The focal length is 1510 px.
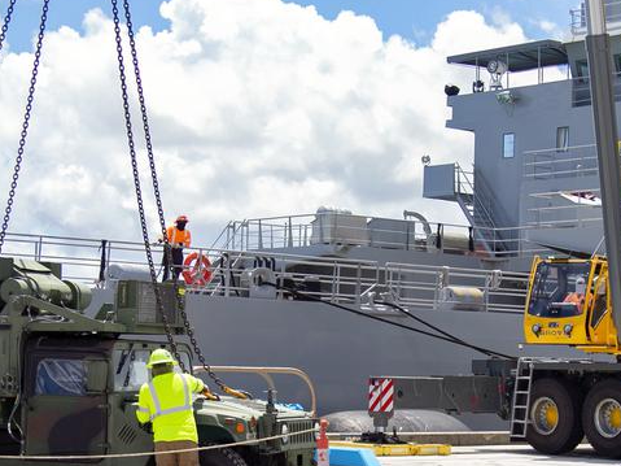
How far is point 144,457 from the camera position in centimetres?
1271

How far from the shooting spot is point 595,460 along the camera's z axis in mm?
24409

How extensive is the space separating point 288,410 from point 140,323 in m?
1.55

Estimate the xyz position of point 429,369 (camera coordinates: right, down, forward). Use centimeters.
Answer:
(249, 285, 3142)

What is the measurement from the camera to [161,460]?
1224 cm

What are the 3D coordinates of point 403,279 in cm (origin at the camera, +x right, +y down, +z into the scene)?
(224, 112, 3613)

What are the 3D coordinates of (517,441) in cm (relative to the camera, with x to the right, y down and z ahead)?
(384, 386, 2774)

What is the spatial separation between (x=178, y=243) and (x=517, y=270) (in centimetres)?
1172

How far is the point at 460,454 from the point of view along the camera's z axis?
2509 centimetres

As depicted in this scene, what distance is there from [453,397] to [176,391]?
47.3 feet

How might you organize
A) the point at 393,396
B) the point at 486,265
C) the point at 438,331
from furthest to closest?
the point at 486,265 → the point at 438,331 → the point at 393,396

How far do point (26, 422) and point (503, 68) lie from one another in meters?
30.0

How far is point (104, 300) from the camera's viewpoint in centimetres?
2793

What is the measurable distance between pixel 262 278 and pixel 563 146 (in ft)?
41.3

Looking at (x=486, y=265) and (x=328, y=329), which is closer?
(x=328, y=329)

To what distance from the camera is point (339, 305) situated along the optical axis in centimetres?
2972

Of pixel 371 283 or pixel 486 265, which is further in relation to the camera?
pixel 486 265

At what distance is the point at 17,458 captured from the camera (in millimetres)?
12990

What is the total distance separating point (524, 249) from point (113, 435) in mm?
26168

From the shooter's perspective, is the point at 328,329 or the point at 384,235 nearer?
the point at 328,329

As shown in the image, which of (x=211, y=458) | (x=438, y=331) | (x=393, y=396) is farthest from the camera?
(x=438, y=331)

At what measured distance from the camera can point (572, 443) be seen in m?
25.2

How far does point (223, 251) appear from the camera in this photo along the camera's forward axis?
1163 inches
